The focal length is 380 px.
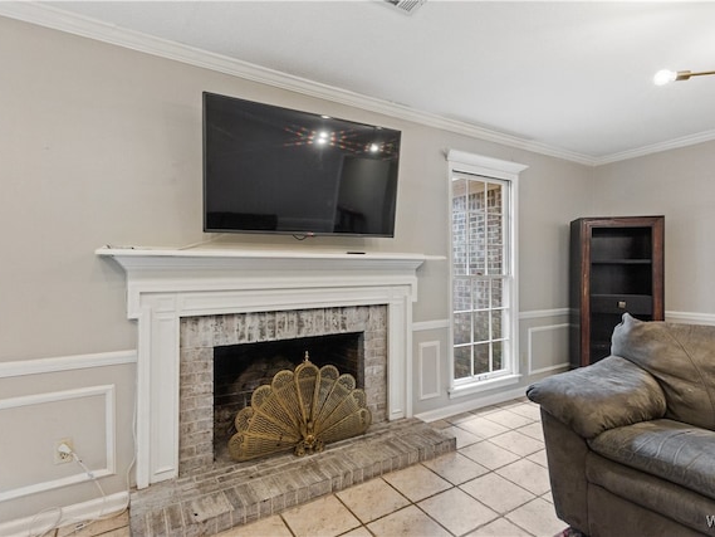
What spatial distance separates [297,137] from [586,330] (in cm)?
341

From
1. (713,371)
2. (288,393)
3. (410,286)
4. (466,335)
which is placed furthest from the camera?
(466,335)

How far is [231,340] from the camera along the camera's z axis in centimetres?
238

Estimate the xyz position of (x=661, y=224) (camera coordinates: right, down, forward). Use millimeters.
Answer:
(2896, -419, 3609)

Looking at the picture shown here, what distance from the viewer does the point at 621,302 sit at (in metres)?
3.77

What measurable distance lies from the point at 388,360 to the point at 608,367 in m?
1.44

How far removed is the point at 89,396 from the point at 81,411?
0.27 feet

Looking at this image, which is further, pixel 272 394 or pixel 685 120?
pixel 685 120

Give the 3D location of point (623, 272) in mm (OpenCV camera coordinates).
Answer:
(2865, 40, 4082)

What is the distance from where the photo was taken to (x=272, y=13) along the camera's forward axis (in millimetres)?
1929

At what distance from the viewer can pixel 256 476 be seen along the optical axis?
221cm

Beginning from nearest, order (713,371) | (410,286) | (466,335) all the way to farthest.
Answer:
(713,371) → (410,286) → (466,335)

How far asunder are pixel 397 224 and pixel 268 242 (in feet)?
3.53

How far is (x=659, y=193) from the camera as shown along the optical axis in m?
3.90

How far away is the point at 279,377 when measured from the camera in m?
2.45

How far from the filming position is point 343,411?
2.63 m

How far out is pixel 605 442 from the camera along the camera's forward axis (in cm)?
167

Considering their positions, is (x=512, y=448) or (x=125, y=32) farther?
(x=512, y=448)

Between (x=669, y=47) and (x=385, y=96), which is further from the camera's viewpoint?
(x=385, y=96)

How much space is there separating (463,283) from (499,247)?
583 millimetres

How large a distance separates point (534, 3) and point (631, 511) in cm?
231

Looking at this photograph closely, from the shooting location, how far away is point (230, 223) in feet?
7.32

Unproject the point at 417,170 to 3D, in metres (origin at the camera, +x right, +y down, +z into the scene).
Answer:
(0.50, -0.81, 3.15)
